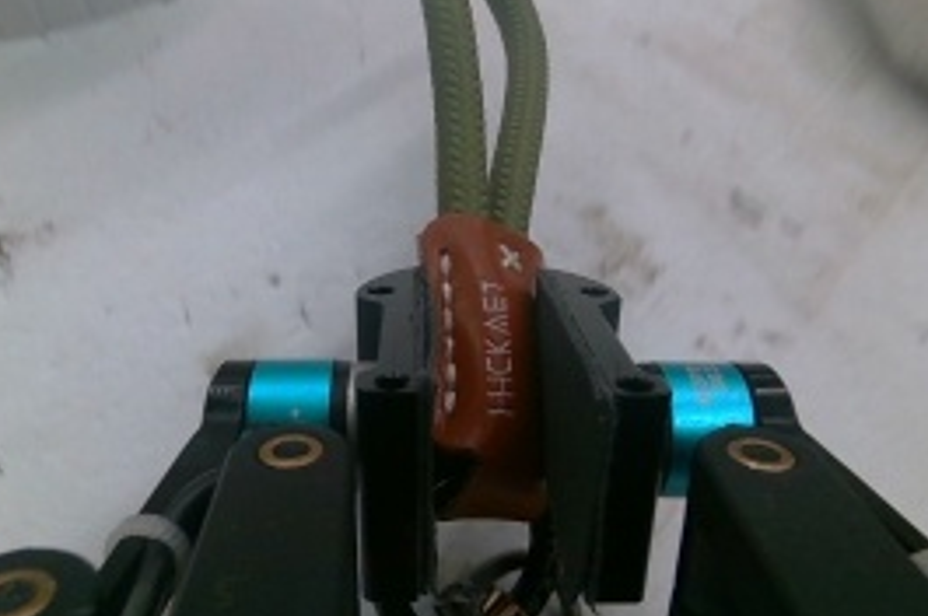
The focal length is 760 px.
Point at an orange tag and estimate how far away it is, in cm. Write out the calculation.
Position in the image: (481, 260)
Opposite edges: (480, 218), (485, 515)
Apparent size = sqrt((485 - 480)^2 + (515 - 218)^2) = 297 px
Physical size: about 4.3 cm
Depth = focal length * physical size / apparent size = 760 * 4.3 / 297 = 11.0 cm
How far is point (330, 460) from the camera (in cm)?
7.3
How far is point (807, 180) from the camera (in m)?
0.16
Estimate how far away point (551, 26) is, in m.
0.18
